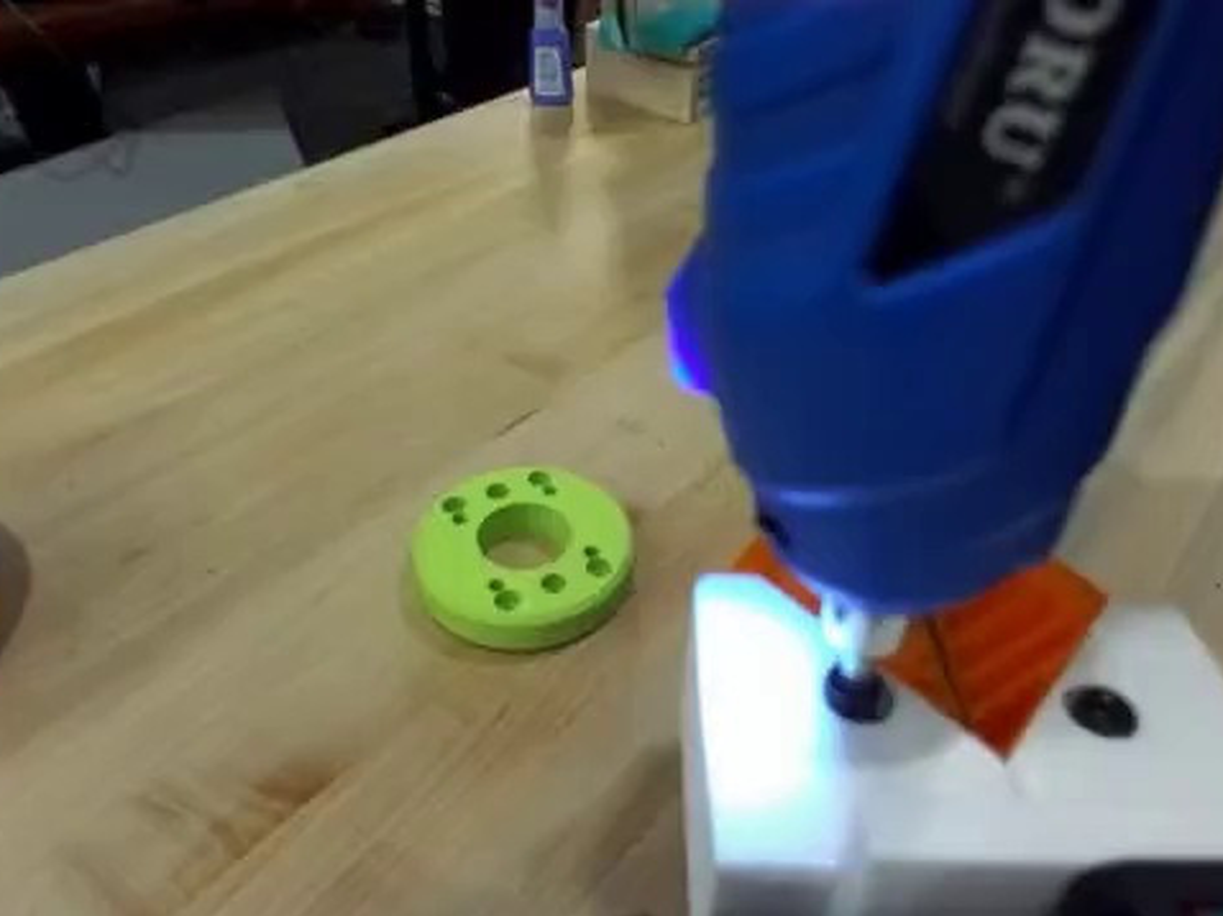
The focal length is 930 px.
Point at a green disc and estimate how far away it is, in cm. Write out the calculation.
Position in the image: (523, 546)
Opposite edges: (413, 559), (630, 559)
Size in the image = 630 − 413 = 217 px
Real size ≈ 8.6 cm
Distance = focal length × real size ÷ size in the image = 930 × 8.6 ÷ 217 = 36.9 cm
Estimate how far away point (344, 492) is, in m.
0.423
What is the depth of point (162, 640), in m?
0.357
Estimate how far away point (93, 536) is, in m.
0.397
